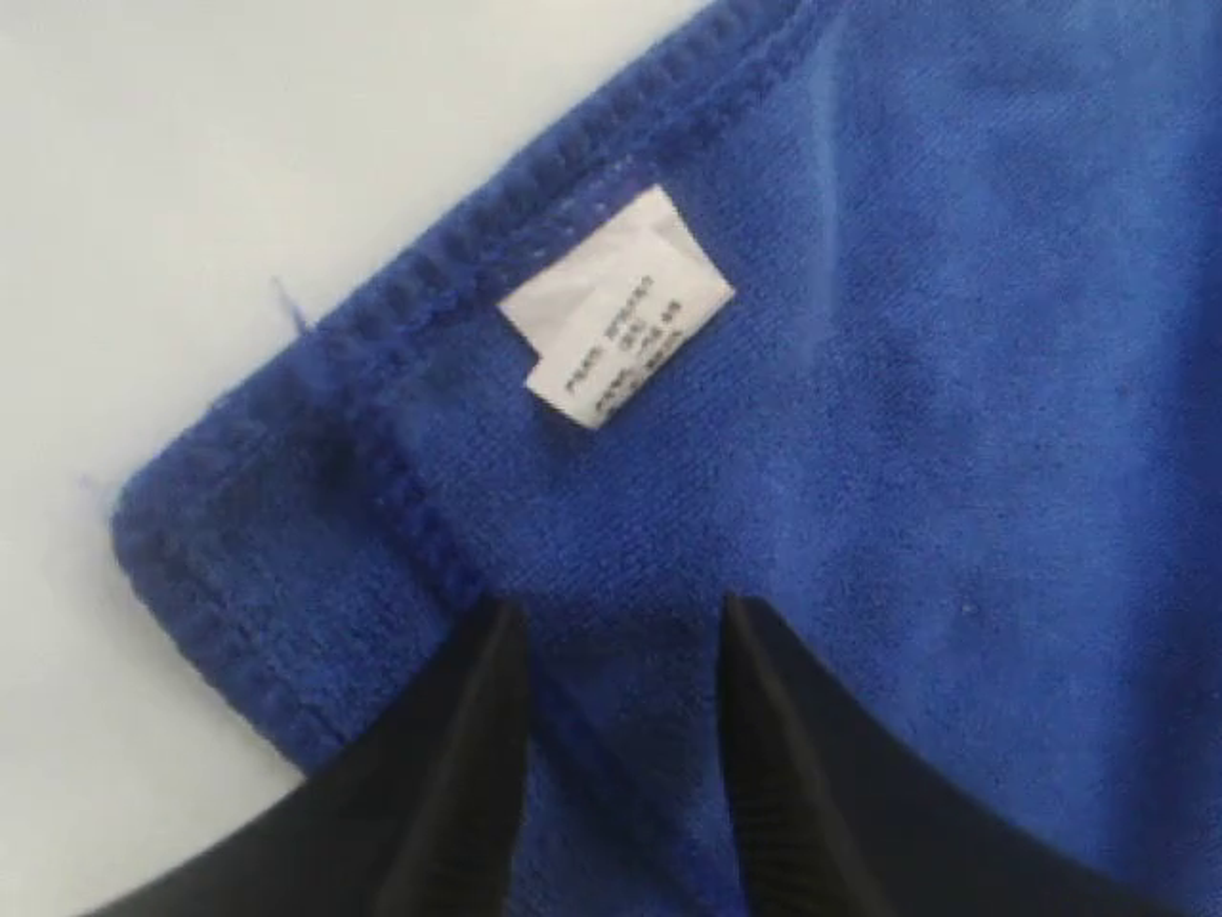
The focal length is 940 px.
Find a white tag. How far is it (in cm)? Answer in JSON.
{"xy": [617, 308], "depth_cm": 11.7}
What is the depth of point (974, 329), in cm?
14.5
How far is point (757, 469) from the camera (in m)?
0.128
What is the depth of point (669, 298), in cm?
12.0
